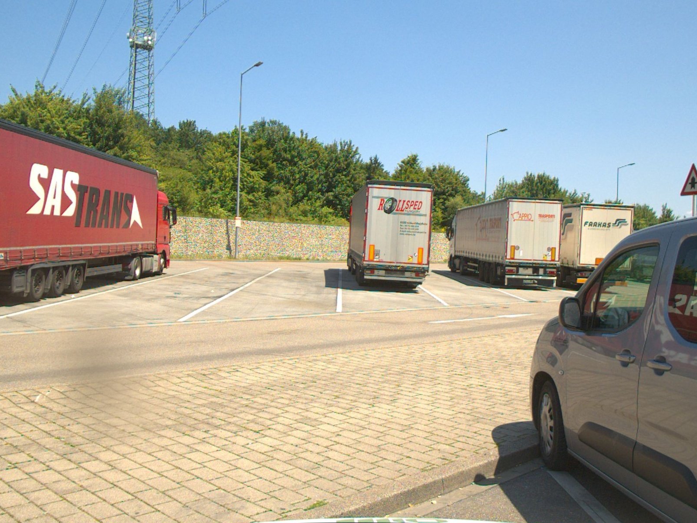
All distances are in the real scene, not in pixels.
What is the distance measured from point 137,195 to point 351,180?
1446 inches

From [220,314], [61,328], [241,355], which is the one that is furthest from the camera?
[220,314]

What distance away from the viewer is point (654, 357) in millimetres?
3792

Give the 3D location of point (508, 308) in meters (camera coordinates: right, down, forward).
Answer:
(4.79, 1.36, 21.09)

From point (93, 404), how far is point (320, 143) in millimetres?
56937

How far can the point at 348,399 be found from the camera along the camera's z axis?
6.82 m

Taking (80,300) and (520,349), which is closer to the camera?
(520,349)

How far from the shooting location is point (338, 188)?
59730 mm

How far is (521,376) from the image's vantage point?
8.49 metres

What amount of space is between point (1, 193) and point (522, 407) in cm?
1301

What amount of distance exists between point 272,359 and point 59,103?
1599 inches

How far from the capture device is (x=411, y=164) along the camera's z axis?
70.2m

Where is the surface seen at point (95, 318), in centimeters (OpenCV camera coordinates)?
(-546, 118, 1525)

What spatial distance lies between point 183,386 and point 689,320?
5.09 metres

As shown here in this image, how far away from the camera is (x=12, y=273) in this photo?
16.4 metres

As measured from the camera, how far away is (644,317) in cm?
400

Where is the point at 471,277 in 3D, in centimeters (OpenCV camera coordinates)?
(687, 88, 3940)

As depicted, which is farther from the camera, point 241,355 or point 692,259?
point 241,355

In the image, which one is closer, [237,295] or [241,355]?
[241,355]

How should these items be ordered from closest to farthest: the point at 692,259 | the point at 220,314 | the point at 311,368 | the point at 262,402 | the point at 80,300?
the point at 692,259, the point at 262,402, the point at 311,368, the point at 220,314, the point at 80,300

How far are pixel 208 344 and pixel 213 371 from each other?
11.7ft

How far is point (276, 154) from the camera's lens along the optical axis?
5660cm

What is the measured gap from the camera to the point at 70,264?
64.3ft
